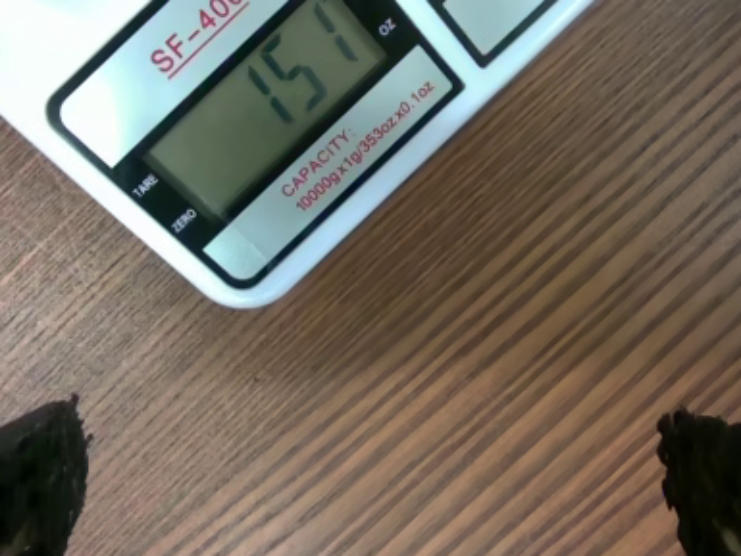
Which sideways direction, as seen in the image, moves the gripper away from the display?
Right
Must the scale at 237,33 travel right to line up horizontally with the gripper, which stays where it is? Return a boolean.
True
